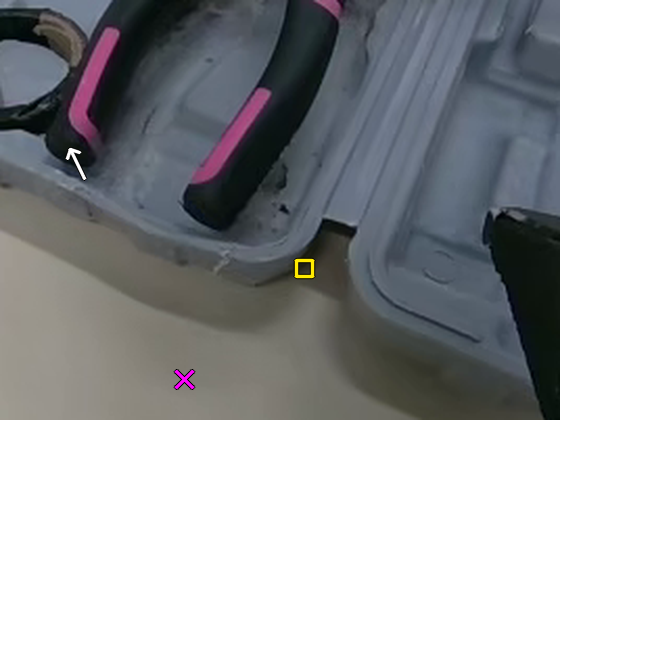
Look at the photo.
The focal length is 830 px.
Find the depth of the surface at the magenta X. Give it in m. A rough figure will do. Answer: It's 0.18 m away.
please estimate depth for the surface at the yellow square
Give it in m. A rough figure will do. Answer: Close to 0.20 m.
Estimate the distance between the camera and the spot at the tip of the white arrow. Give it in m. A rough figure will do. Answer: Estimated at 0.19 m.
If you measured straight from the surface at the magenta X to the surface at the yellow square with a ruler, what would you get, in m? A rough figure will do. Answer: Roughly 0.04 m in a straight line.
